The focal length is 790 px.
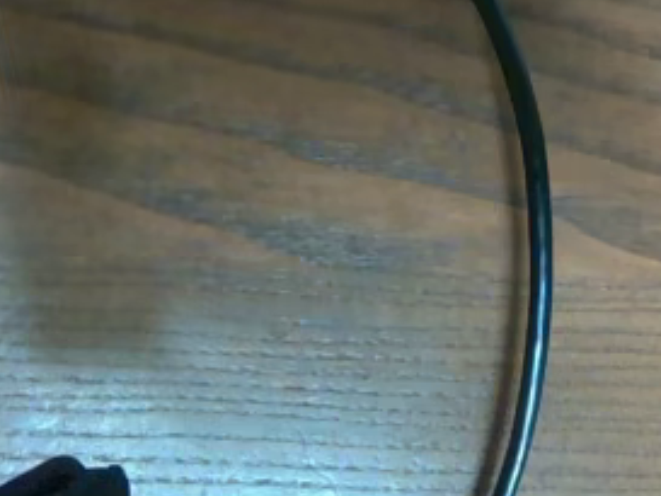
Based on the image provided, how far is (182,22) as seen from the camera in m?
0.152

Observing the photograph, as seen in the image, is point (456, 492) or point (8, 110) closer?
point (8, 110)

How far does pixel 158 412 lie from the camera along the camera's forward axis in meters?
0.163

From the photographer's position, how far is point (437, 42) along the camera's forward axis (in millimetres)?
158

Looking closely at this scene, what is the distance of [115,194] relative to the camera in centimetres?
15.6

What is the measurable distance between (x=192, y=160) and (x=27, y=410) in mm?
56

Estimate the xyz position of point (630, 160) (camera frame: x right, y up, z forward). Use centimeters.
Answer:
(6.7, 1.9, 16.7)

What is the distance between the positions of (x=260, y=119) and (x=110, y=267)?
0.131ft

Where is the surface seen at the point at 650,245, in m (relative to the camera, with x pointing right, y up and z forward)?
(0.073, 0.000, 0.170)

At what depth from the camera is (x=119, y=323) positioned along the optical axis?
159 millimetres

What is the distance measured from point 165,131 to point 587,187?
0.288 feet

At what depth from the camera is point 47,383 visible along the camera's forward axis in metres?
0.159

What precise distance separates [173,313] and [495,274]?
0.066m

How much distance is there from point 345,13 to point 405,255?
0.164 feet

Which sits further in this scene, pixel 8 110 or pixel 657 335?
pixel 657 335

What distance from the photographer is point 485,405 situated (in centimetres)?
17.1

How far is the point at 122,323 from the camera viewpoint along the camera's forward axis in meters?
0.159

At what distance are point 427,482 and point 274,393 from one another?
3.9 cm

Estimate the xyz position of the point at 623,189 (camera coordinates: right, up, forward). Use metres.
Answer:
(0.065, 0.013, 0.167)

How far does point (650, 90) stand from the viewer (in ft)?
0.541
